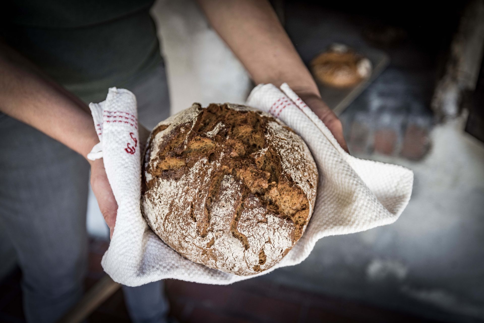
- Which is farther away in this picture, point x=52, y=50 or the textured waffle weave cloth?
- point x=52, y=50
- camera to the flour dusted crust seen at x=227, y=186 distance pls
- 0.524 m
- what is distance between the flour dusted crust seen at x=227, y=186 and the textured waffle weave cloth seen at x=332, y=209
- 0.156 m
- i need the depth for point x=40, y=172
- 0.714 m
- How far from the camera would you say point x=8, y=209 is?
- 0.742 m
